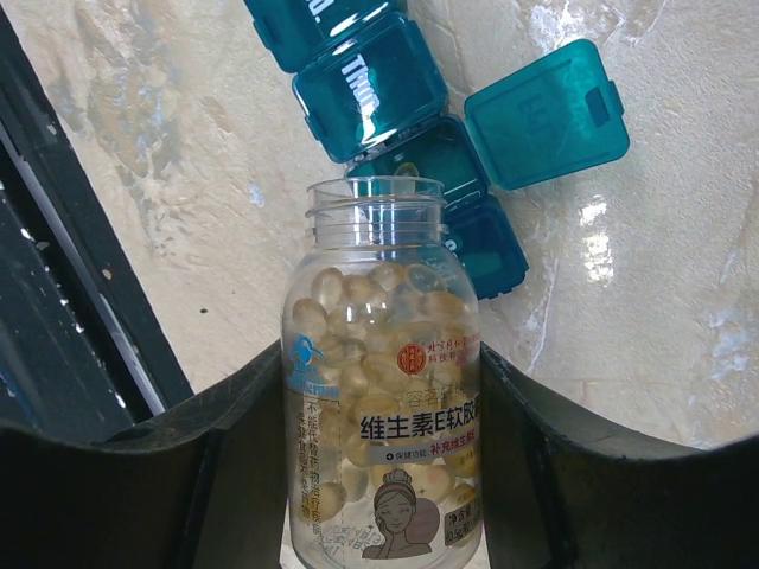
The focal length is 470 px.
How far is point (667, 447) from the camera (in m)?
0.067
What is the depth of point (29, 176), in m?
0.196
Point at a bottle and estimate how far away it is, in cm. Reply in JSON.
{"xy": [381, 332], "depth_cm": 9.9}
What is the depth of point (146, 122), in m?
0.174
